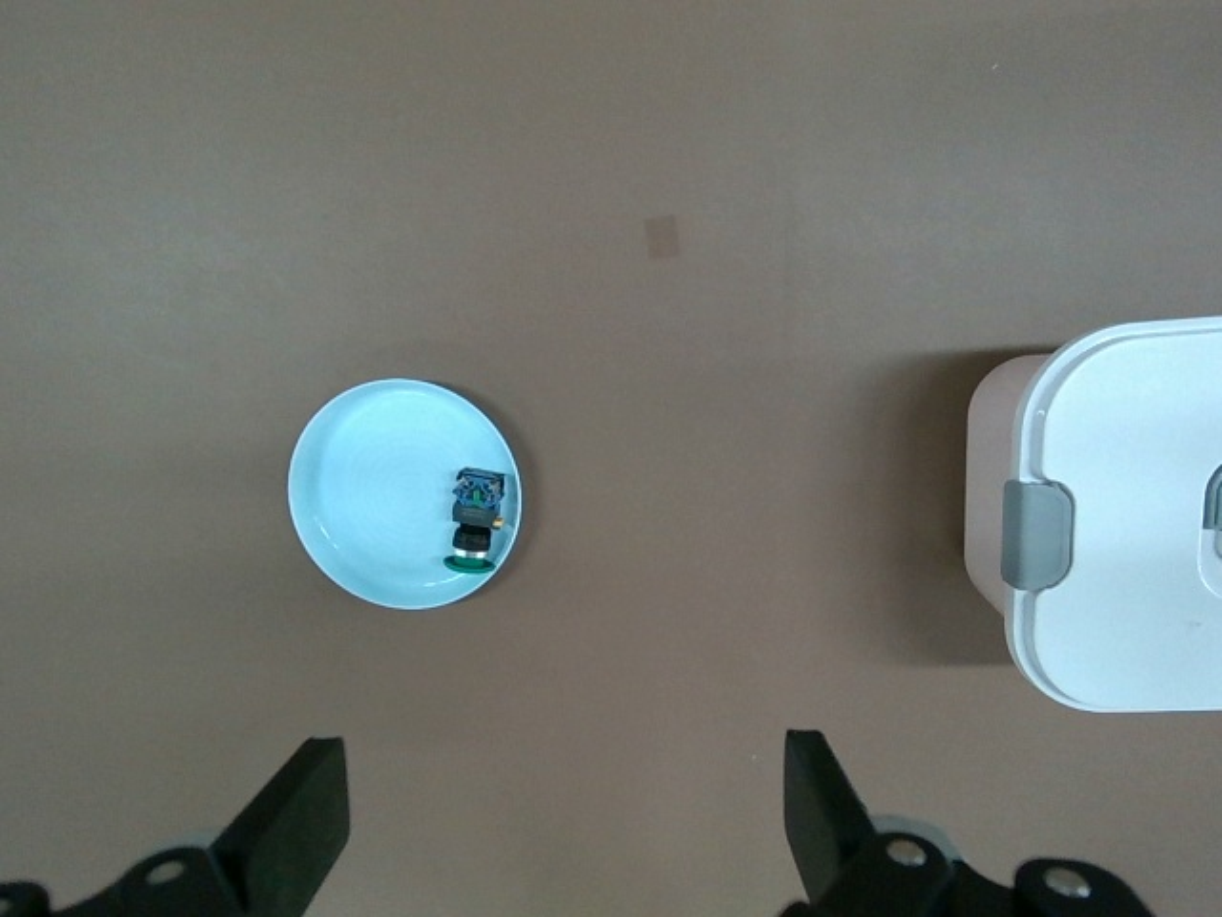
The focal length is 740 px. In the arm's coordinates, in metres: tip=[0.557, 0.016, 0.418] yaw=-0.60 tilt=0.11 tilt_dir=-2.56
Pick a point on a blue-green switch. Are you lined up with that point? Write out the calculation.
Blue-green switch: pixel (478, 522)
Going straight down, the gripper lands at: (627, 441)
Gap right in the image ≈ -0.115 m
Gap up in the image ≈ -0.055 m
Image right, in the arm's axes = (cos(yaw), sin(yaw)) = (cos(-0.60), sin(-0.60)) = (0.825, -0.565)
Image up, in the arm's axes = (-sin(yaw), cos(yaw)) = (0.565, 0.825)
Move = gap right × image right + gap up × image up = -0.115 × (0.825, -0.565) + (-0.055) × (0.565, 0.825) = (-0.126, 0.020) m
Goal = tip + move = (0.557, 0.016) + (-0.126, 0.020) = (0.431, 0.036) m
Distance to move = √((-0.126)² + 0.020²) = 0.128 m
Lined up (within 0.02 m)? 0.128 ≥ 0.02, so no
